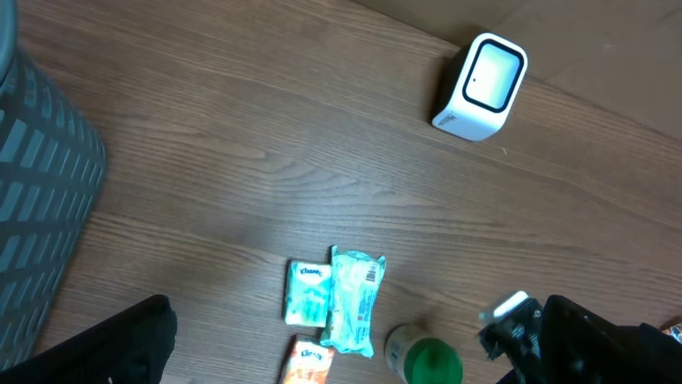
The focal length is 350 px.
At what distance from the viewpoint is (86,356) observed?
0.064m

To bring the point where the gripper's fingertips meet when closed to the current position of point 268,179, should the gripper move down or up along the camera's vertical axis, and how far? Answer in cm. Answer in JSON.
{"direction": "up", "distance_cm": 5.1}

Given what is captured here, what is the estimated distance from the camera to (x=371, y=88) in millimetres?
497

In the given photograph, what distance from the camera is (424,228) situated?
0.498m

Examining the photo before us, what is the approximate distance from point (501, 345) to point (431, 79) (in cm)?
38.3

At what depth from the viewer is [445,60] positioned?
1.754ft

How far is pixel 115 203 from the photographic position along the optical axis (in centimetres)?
39.9

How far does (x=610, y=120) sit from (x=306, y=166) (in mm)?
556

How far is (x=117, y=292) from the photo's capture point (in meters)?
0.391

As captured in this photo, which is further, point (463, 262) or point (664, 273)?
point (664, 273)

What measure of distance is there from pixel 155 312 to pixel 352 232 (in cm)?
38.8

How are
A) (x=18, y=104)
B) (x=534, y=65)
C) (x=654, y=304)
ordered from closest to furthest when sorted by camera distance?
(x=18, y=104) < (x=534, y=65) < (x=654, y=304)

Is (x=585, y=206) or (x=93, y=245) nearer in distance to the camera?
(x=93, y=245)

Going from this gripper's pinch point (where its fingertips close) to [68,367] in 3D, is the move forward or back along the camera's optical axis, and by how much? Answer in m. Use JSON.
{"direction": "back", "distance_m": 0.035}

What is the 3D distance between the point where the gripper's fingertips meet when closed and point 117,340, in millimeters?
52

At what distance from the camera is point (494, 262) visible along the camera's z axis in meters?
0.523

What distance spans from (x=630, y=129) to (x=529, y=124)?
225 millimetres

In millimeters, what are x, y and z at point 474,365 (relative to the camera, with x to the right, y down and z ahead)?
(192, 250, 498)

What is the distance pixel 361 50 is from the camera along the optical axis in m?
0.499

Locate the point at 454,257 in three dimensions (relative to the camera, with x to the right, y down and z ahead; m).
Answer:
(0.164, 0.094, 0.506)

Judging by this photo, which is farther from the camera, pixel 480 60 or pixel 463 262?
pixel 463 262

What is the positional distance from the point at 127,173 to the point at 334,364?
0.347 metres

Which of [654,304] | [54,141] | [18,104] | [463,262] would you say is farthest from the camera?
[654,304]

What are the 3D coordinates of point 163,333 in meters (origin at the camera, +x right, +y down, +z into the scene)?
(-0.047, 0.037, 0.090)

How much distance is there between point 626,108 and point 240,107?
0.642 metres

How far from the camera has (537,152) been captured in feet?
1.847

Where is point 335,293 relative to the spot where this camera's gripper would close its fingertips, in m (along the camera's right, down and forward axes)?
(-0.008, 0.090, 0.328)
